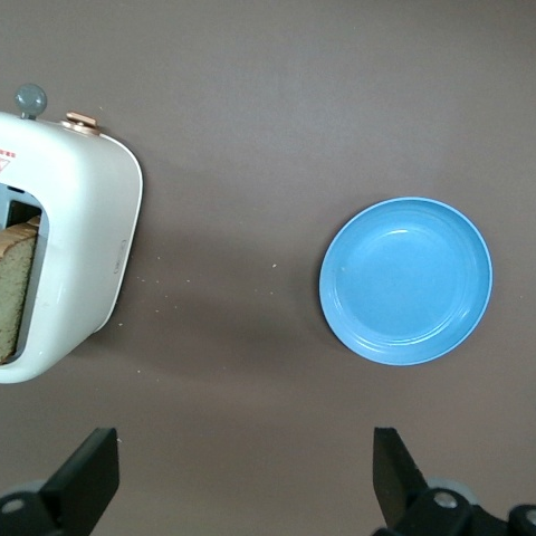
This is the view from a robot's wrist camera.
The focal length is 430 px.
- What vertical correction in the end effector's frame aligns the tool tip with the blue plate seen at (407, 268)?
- For the arm to point straight at the blue plate seen at (407, 268), its up/down shift in the gripper frame is 0.036 m up.
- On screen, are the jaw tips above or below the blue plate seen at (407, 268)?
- In the frame, the jaw tips are below the blue plate seen at (407, 268).
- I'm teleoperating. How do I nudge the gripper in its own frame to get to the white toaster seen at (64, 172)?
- The TCP reaches the white toaster seen at (64, 172) after a tool-frame translation of 0.153 m to the left, 0.124 m up and 0.179 m forward.
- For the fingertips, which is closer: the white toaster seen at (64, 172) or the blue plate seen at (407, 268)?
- Between the blue plate seen at (407, 268) and the white toaster seen at (64, 172), the end-of-arm tool is nearest to the white toaster.
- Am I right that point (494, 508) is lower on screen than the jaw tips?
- Yes.
